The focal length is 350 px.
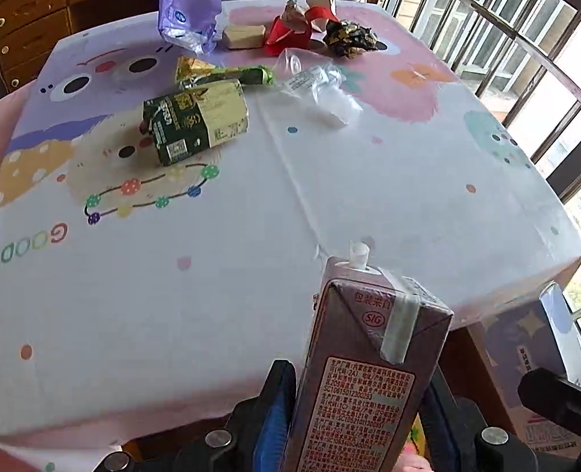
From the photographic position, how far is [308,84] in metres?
0.368

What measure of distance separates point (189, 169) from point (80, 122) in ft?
0.587

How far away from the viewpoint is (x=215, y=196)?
29.8 cm

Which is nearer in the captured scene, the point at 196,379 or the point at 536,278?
the point at 196,379

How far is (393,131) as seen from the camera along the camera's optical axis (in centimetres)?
37.0

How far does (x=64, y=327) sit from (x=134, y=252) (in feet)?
0.268

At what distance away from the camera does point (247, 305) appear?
246 millimetres

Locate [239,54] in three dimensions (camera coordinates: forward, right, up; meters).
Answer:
(0.438, -0.078, 0.248)

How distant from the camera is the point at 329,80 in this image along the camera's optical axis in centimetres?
36.1

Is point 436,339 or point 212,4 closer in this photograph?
point 436,339

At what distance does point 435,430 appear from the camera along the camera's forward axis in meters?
0.076

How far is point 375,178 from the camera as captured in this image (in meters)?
0.325

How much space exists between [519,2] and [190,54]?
712 mm

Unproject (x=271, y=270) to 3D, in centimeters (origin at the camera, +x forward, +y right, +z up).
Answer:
(26.3, -1.4, -2.5)

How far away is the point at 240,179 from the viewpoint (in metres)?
0.310

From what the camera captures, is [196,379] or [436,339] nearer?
[436,339]

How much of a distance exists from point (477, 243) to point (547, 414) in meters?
0.217
